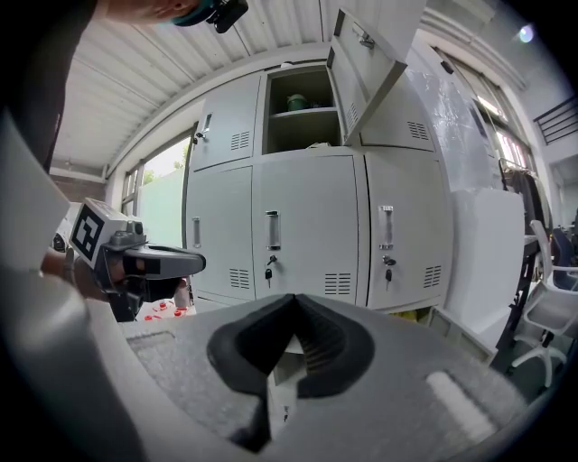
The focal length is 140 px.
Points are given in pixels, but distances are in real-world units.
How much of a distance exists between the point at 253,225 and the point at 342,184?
27.0 centimetres

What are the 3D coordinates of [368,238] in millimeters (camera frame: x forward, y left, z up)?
(321, -196, -26)

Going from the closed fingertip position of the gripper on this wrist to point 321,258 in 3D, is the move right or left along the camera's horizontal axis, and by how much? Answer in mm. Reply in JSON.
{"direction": "right", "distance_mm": 85}

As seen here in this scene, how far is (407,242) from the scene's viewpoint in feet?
0.961

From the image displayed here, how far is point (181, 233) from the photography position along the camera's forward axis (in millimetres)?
1383

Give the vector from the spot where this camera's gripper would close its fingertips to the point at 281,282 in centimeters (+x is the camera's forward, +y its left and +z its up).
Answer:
(26.1, 2.1, -10.0)

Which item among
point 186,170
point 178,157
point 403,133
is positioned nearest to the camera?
point 403,133

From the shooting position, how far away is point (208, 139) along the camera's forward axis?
42.6 cm

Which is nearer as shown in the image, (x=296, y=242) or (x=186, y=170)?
(x=296, y=242)

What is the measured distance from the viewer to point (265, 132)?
0.393 metres

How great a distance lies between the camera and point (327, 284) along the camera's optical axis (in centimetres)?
34.1

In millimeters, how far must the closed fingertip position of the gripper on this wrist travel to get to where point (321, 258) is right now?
255

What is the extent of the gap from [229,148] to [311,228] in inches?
15.11

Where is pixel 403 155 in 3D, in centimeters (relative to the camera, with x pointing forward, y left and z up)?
(29.4, -31.7, 20.7)

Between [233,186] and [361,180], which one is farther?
[233,186]

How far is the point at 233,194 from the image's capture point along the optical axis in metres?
0.399

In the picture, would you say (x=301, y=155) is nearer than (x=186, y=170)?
Yes

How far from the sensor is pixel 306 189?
353mm

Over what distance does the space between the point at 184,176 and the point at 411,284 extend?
1999mm

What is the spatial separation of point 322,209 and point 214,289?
443 mm

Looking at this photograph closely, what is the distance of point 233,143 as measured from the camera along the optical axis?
403 millimetres

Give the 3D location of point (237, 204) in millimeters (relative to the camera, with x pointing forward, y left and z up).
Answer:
(396, 162, 74)

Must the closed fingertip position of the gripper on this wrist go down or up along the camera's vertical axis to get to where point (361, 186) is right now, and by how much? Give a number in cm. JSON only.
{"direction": "up", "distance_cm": 16.3}

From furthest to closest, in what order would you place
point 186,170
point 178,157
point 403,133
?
point 178,157
point 186,170
point 403,133

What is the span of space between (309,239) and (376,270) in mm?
193

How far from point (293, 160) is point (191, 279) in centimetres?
55.7

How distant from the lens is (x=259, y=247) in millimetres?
381
